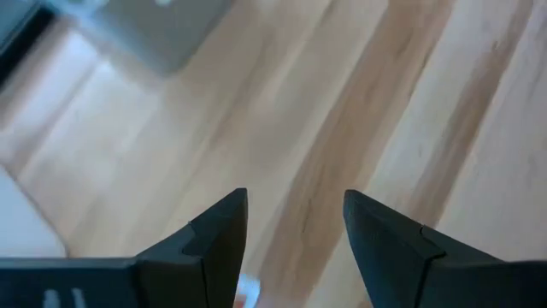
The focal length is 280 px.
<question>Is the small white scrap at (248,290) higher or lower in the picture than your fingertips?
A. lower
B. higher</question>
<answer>A.</answer>
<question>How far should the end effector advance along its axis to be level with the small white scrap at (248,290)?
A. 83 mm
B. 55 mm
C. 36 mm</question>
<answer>C.</answer>
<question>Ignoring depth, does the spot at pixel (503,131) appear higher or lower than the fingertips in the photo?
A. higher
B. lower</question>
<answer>A.</answer>
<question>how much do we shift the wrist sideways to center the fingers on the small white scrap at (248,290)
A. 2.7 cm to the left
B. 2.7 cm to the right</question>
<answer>A.</answer>
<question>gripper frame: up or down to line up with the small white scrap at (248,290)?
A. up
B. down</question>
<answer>B.</answer>
